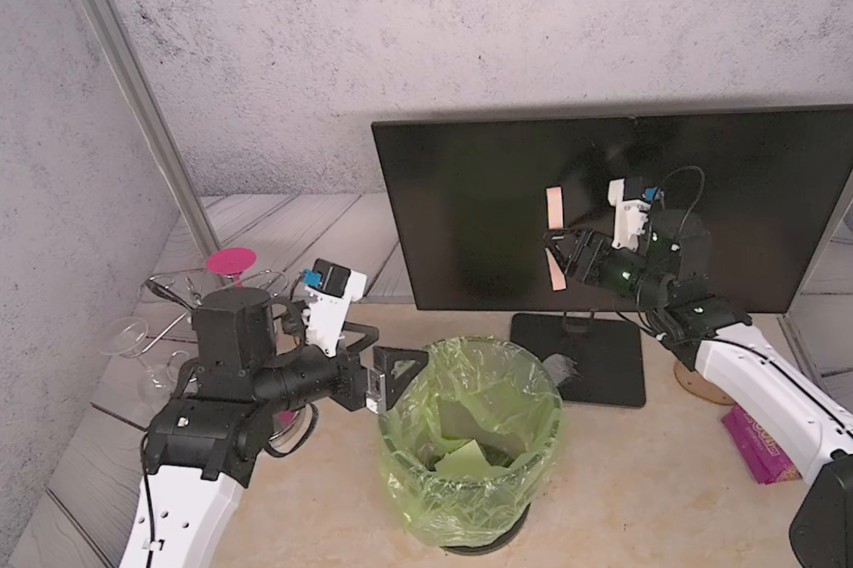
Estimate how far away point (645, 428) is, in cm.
103.7
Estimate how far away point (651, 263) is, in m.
0.66
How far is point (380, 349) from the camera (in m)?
0.58
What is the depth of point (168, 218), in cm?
103.4
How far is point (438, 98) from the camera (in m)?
0.94
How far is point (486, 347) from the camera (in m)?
0.82
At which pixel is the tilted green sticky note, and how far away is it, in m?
(468, 460), 0.909 m
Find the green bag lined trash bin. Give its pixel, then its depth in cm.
(466, 440), 91.7 cm
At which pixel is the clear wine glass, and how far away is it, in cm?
(126, 336), 80.3 cm
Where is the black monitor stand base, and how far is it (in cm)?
(605, 354), 112.2 cm
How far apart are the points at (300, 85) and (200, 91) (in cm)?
16.1
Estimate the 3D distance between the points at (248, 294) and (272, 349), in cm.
5.4
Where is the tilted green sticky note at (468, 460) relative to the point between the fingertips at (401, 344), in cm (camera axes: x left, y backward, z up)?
-7.3, -23.5, -18.3
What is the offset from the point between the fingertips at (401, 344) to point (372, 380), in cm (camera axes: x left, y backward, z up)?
1.7, 8.9, -3.6
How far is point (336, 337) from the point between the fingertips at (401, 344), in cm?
10.6
